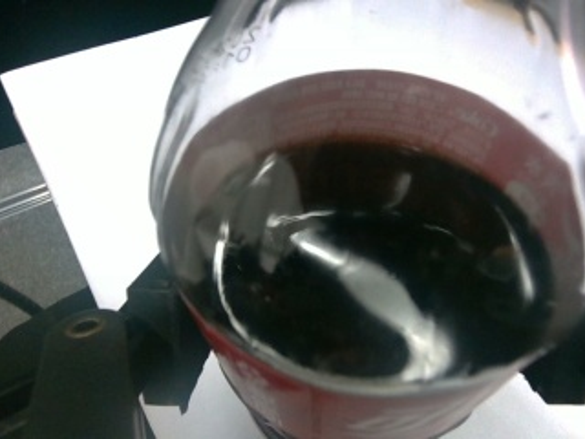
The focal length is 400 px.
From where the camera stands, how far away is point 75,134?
1.093ft

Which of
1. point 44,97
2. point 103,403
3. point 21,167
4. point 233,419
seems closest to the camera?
point 103,403

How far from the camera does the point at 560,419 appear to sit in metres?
0.163

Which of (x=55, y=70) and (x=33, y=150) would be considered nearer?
(x=33, y=150)

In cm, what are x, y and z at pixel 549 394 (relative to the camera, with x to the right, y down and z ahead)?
(5.0, 3.4, 7.5)

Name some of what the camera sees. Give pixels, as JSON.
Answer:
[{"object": "bottle", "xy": [379, 247]}]

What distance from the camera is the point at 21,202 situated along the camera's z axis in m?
1.383

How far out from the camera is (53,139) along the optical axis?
1.083 feet

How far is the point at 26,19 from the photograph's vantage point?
34.92 inches

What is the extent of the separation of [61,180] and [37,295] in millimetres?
1027

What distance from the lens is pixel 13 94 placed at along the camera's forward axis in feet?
1.251

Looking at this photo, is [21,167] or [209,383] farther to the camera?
[21,167]

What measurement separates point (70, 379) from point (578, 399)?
0.090m

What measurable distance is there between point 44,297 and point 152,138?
3.386 feet

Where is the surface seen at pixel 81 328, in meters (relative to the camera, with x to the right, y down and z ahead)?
(-0.036, 0.019, 0.070)

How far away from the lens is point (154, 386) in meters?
0.076

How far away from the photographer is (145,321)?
0.074m

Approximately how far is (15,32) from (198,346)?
1.110 m
